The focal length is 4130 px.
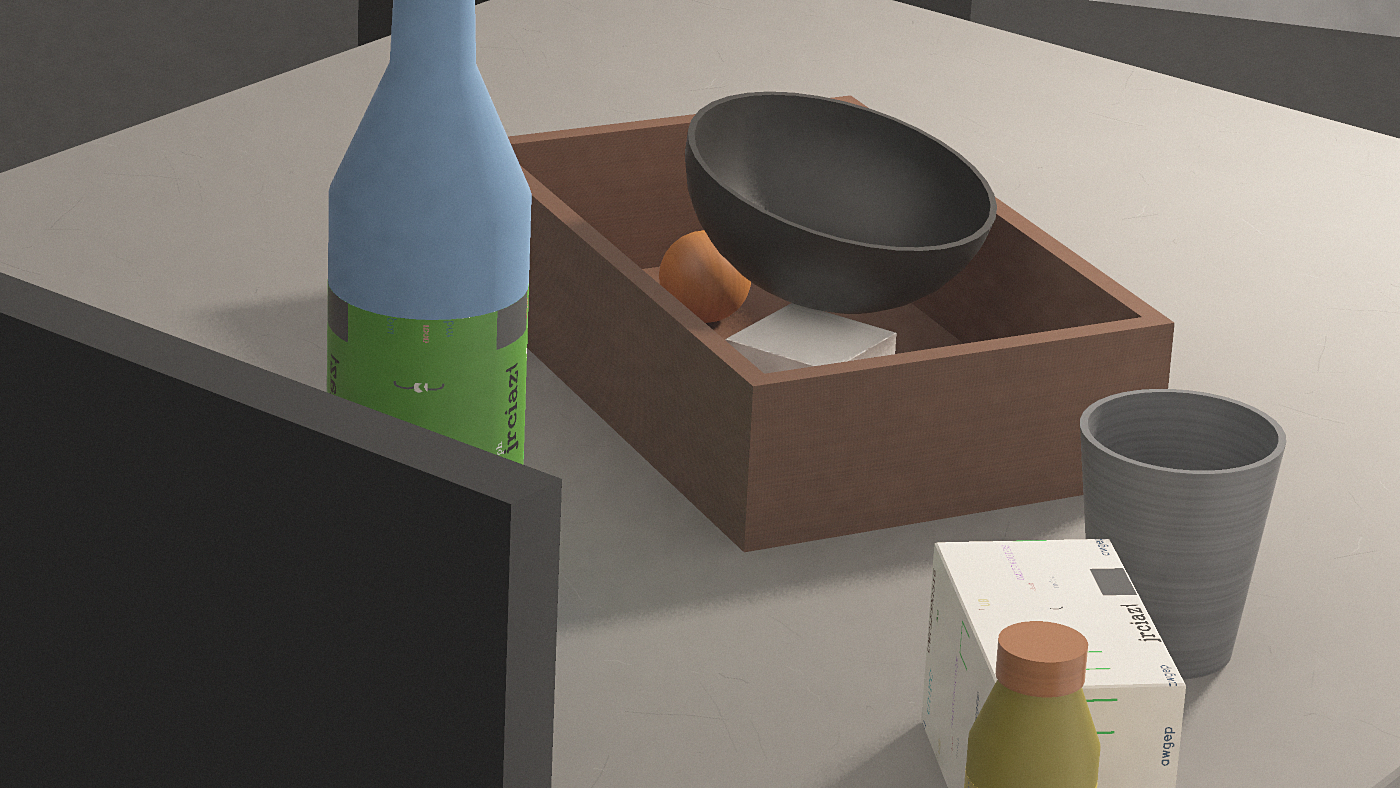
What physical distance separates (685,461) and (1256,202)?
47.8cm

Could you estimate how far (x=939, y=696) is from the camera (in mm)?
1541

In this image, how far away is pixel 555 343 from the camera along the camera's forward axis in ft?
6.10

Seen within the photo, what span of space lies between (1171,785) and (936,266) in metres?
0.36

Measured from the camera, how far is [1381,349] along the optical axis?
193.4 cm

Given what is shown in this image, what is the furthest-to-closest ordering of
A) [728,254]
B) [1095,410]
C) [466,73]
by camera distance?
[728,254], [1095,410], [466,73]

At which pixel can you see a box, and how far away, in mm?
[1077, 598], 1506 mm

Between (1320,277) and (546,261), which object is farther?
(1320,277)

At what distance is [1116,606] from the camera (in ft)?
4.93

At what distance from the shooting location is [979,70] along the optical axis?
227.2 cm

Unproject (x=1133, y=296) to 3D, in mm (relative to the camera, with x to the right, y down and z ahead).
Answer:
(187, -42, 1781)

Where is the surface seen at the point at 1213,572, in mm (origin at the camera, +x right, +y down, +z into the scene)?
(198, 69, 1594)

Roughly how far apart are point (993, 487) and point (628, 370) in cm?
16.8

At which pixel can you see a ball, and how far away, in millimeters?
(702, 278), 1893 millimeters

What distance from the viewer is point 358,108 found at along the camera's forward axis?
7.125 feet

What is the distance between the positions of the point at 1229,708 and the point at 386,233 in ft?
1.23

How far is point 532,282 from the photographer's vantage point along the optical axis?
187.3 cm

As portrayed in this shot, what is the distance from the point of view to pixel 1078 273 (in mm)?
1804

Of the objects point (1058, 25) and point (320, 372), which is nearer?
point (320, 372)
